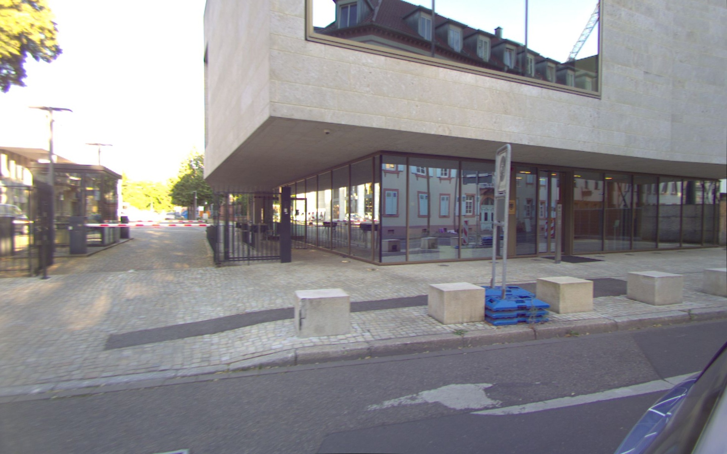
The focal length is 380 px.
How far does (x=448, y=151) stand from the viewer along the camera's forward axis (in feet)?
34.0

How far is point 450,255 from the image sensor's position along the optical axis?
39.8 ft

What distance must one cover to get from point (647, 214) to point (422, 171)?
1433cm

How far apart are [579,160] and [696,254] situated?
18.6ft

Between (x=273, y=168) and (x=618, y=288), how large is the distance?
1116cm

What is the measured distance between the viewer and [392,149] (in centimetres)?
991

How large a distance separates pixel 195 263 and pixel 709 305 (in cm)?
1132

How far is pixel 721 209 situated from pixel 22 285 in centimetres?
2806

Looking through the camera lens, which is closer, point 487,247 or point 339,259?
point 339,259

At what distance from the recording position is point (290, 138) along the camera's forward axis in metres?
8.53

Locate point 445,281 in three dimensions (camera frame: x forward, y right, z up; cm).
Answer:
(785, 182, -118)

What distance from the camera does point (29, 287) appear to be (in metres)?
7.37

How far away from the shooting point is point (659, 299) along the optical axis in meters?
6.29

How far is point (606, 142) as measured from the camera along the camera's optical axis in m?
9.99

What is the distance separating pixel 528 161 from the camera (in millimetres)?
11883

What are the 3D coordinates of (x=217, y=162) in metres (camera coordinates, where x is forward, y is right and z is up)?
(13.06, -4.89, 2.03)

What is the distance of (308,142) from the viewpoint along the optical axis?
902cm

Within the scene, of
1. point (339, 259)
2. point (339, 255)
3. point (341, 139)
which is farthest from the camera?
point (339, 255)

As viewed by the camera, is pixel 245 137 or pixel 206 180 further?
pixel 206 180

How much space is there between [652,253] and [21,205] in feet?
60.5

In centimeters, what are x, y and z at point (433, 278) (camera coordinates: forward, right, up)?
(815, 163, -117)

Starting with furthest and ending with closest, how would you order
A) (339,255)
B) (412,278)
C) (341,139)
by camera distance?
1. (339,255)
2. (341,139)
3. (412,278)
